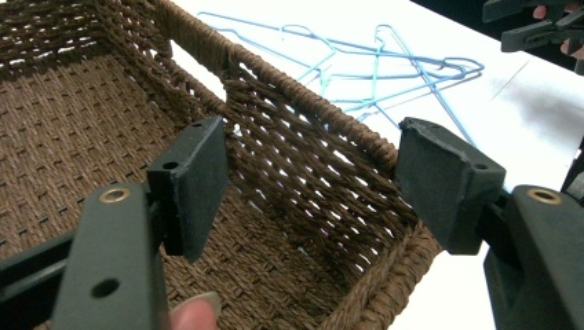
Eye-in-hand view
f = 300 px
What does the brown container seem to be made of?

Woven wicker or cord

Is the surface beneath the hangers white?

Yes, the hangers are lying on a white surface.

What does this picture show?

A dark gripper is positioned around the edge of a brown woven basket, with thin blue hangers lying on a white surface beyond it.

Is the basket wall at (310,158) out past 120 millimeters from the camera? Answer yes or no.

Yes

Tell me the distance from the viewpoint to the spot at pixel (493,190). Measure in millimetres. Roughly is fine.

Roughly 75 millimeters

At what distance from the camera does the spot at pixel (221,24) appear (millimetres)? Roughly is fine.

Roughly 421 millimeters

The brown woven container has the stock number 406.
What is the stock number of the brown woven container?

Its stock number is 406.

